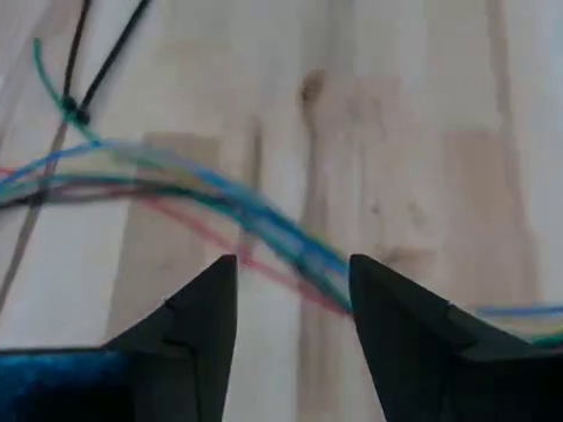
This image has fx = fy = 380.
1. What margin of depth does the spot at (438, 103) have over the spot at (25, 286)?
5.8 cm
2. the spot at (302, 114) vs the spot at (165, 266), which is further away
the spot at (302, 114)
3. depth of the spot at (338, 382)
18.6 cm
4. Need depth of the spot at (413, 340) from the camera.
7.4 cm
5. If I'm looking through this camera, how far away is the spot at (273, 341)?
18.9 cm
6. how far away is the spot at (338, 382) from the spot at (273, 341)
3.7 cm
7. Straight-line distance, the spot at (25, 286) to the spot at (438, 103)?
25.9 cm
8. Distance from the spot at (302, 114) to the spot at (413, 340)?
18.0 cm
